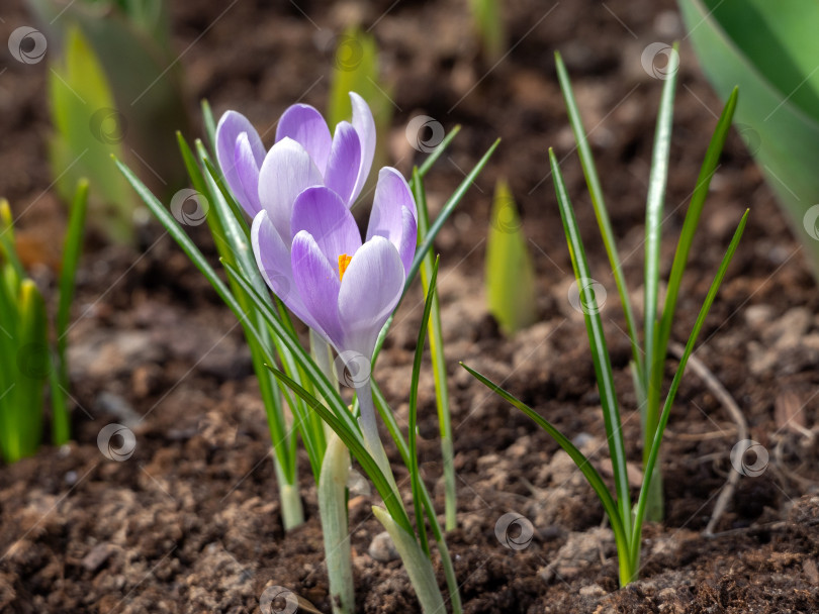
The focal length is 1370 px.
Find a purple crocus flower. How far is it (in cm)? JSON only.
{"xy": [340, 262], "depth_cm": 29.2}
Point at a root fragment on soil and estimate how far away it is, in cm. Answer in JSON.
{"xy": [733, 415], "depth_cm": 39.6}
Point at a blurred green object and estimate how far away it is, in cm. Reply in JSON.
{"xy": [89, 136], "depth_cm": 49.3}
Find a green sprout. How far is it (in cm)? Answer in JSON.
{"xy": [509, 266], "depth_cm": 43.9}
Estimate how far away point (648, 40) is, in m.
0.598
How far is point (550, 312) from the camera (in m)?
0.462
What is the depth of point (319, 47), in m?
0.630
